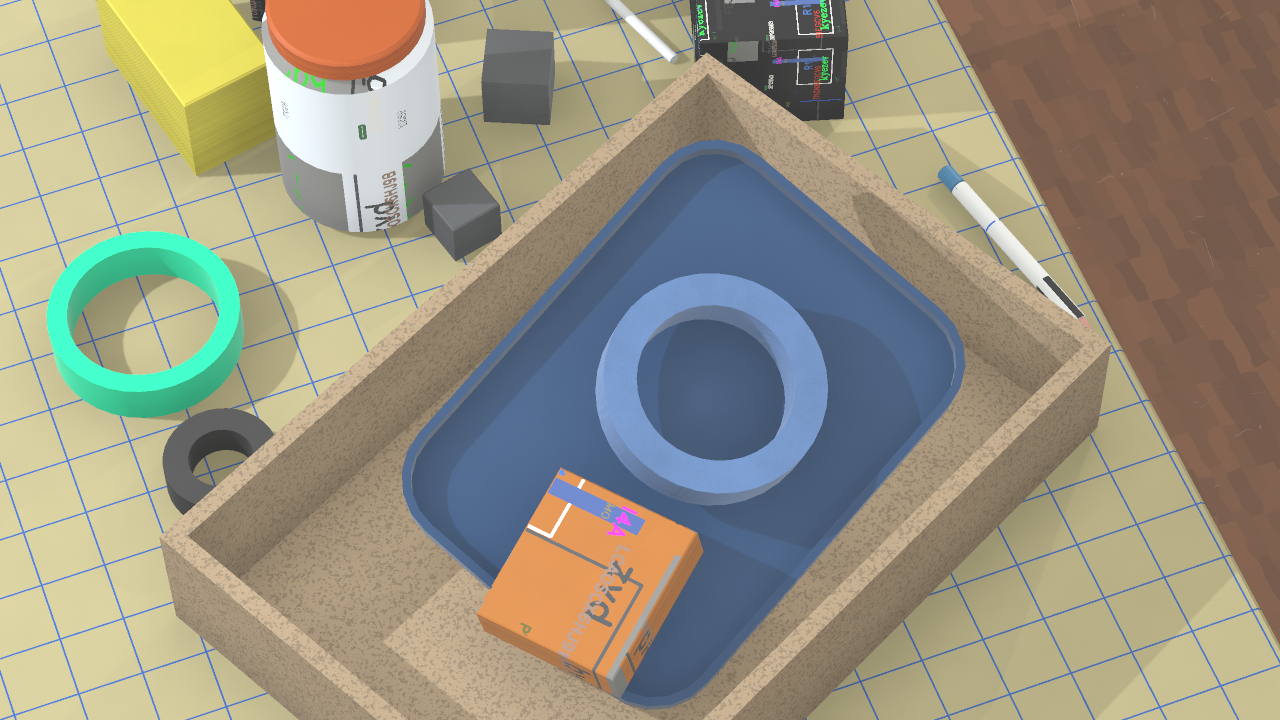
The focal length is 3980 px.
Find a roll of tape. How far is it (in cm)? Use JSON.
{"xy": [130, 263], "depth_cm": 200.9}
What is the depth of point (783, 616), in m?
1.906
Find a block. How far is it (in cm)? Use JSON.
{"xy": [193, 73], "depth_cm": 201.2}
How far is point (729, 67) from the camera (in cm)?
202.6
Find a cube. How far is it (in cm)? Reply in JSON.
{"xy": [518, 76], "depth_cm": 204.3}
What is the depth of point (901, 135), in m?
2.064
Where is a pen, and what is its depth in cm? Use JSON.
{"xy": [1008, 242], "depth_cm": 201.6}
